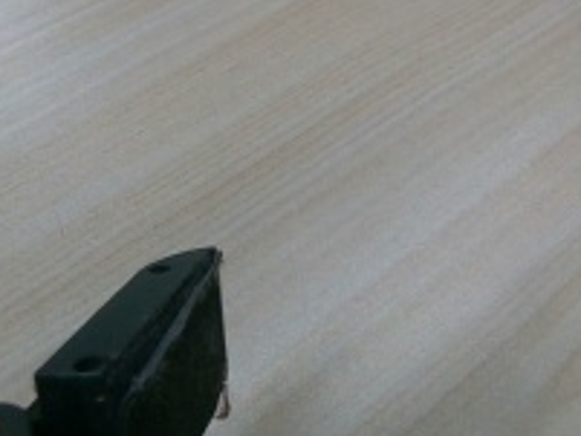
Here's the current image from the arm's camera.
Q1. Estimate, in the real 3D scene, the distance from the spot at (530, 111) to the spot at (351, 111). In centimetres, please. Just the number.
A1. 4.6

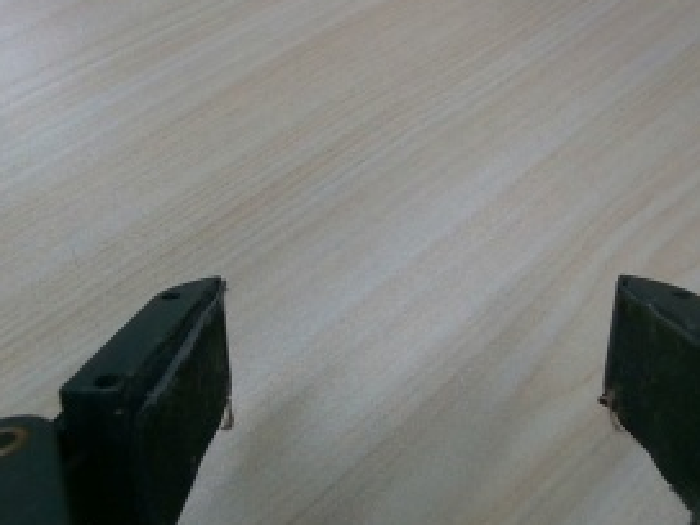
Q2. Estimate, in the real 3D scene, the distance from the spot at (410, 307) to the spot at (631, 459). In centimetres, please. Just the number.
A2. 5.9

